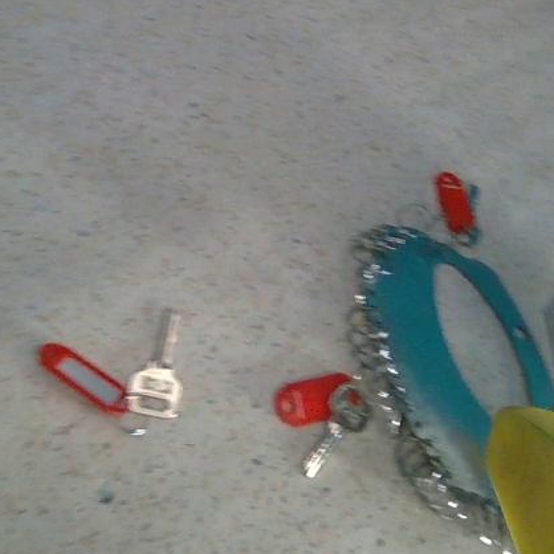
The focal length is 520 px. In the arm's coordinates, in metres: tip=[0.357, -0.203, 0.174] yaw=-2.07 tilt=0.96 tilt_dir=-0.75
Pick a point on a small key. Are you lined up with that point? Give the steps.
Small key: pixel (153, 388)
Spot straight below the gripper: (117, 462)
Gap right in the picture ≈ 0.013 m
Gap up in the picture ≈ 0.032 m
Picture right, in the arm's axes = (cos(yaw), sin(yaw)) = (cos(-2.07), sin(-2.07)) = (-0.479, -0.878)
Picture up, in the arm's axes = (-sin(yaw), cos(yaw)) = (0.878, -0.479)
Move = gap right · picture right + gap up · picture up = 0.013 · (-0.479, -0.878) + 0.032 · (0.878, -0.479) = (0.022, -0.027) m
New position = tip + move = (0.357, -0.203) + (0.022, -0.027) = (0.379, -0.230) m
Distance to move = √(0.022² + (-0.027)²) = 0.035 m
Lined up (within 0.02 m)? 0.035 ≥ 0.02, so no
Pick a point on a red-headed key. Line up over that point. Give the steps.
Red-headed key: pixel (300, 400)
Spot straight below the gripper: (117, 462)
Gap right in the picture ≈ 0.090 m
Gap up in the picture ≈ 0.031 m
Picture right, in the arm's axes = (cos(yaw), sin(yaw)) = (cos(-2.07), sin(-2.07)) = (-0.479, -0.878)
Picture up, in the arm's axes = (-sin(yaw), cos(yaw)) = (0.878, -0.479)
Move = gap right · picture right + gap up · picture up = 0.090 · (-0.479, -0.878) + 0.031 · (0.878, -0.479) = (-0.016, -0.094) m
New position = tip + move = (0.357, -0.203) + (-0.016, -0.094) = (0.341, -0.297) m
Distance to move = √((-0.016)² + (-0.094)²) = 0.095 m
Lined up to begin with (within 0.02 m)? 0.095 ≥ 0.02, so no
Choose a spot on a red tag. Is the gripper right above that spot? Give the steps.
Red tag: pixel (453, 195)
Spot straight below the gripper: (117, 462)
Gap right in the picture ≈ 0.213 m
Gap up in the picture ≈ 0.173 m
Picture right, in the arm's axes = (cos(yaw), sin(yaw)) = (cos(-2.07), sin(-2.07)) = (-0.479, -0.878)
Picture up, in the arm's axes = (-sin(yaw), cos(yaw)) = (0.878, -0.479)
Move = gap right · picture right + gap up · picture up = 0.213 · (-0.479, -0.878) + 0.173 · (0.878, -0.479) = (0.050, -0.270) m
New position = tip + move = (0.357, -0.203) + (0.050, -0.270) = (0.407, -0.473) m
Distance to move = √(0.050² + (-0.270)²) = 0.275 m
Lined up (within 0.02 m)? 0.275 ≥ 0.02, so no
